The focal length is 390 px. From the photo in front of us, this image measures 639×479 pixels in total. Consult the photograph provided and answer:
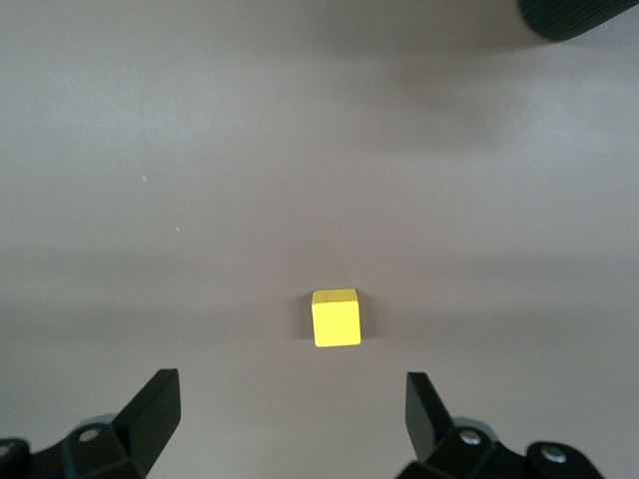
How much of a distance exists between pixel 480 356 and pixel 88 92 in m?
0.55

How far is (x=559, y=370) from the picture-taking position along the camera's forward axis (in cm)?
46.9

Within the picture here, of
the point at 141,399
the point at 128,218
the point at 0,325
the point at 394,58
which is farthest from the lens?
the point at 0,325

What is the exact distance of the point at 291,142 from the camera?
0.43 meters

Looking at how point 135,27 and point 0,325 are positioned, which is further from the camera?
point 0,325

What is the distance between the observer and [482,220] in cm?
43.7

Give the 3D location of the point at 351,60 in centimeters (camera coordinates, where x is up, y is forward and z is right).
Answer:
(19.2, 40.9, 3.2)

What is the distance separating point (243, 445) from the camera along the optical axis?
50.2 centimetres

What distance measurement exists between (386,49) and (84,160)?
0.36m

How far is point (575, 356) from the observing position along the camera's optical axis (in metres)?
0.46

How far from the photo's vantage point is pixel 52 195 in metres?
0.45

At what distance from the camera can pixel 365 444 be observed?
1.628ft

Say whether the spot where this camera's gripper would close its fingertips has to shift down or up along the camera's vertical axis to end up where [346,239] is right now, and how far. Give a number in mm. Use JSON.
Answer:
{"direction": "up", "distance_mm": 61}

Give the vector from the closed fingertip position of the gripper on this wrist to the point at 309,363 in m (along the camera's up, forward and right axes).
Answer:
(-0.092, 0.313, -0.005)

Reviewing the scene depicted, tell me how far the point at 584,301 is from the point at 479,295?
12.4cm

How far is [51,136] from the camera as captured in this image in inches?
17.03

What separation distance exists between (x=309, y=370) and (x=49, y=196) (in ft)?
1.22

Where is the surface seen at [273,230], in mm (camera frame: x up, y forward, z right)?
(13, 446, -56)

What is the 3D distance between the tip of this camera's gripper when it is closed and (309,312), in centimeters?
30.2

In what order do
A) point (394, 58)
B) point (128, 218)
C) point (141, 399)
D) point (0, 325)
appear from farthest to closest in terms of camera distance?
point (0, 325), point (128, 218), point (394, 58), point (141, 399)

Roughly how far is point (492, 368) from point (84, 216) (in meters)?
0.52

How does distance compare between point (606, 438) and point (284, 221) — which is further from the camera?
point (606, 438)

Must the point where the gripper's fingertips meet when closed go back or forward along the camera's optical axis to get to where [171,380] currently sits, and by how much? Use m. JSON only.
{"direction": "back", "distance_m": 0.021}

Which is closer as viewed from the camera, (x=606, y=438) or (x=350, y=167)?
(x=350, y=167)

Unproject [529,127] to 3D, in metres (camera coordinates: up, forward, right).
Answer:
(0.124, 0.416, 0.226)

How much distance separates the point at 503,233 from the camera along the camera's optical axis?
1.441 feet

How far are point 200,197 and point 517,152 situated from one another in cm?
35.8
